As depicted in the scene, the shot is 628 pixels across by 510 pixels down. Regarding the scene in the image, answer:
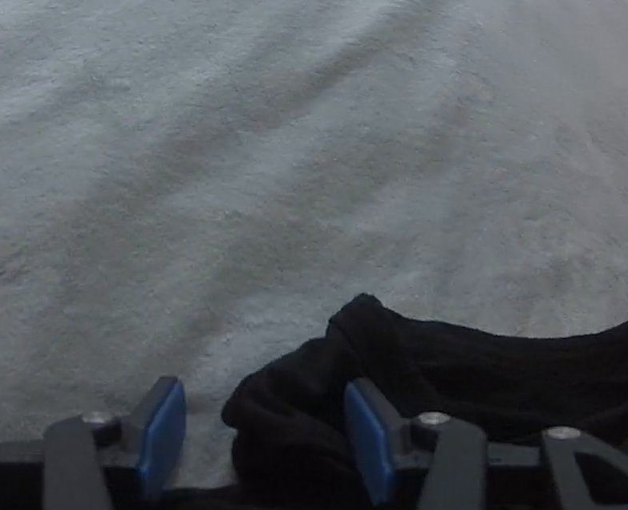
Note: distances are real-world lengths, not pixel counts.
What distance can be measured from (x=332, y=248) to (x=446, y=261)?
4.8cm

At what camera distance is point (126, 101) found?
0.210 metres

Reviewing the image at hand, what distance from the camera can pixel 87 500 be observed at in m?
0.074

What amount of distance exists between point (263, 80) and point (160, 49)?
0.046 m

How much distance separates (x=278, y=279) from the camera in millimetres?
194

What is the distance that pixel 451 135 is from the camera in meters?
0.273

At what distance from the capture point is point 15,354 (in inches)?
5.82

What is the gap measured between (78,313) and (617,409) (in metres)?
0.184

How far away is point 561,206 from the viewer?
0.276 metres

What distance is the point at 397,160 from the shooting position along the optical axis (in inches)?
9.77

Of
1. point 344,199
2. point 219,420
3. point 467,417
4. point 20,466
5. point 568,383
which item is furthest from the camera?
point 344,199

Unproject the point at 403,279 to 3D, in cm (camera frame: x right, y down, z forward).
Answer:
(3.2, 0.9, 21.4)

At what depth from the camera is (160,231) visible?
187 millimetres

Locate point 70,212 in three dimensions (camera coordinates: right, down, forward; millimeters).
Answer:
(-76, -13, 177)

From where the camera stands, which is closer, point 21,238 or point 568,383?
point 21,238

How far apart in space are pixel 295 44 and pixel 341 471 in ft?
0.642

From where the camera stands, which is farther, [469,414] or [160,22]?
[160,22]

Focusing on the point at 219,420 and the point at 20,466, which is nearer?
the point at 20,466

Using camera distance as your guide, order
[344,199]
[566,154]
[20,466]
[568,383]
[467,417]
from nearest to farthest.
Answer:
[20,466] → [467,417] → [568,383] → [344,199] → [566,154]

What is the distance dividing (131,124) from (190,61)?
0.047 metres

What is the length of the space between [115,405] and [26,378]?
0.084ft

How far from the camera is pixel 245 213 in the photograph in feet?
0.667

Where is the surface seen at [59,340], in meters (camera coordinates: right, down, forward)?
(-0.070, 0.024, 0.155)
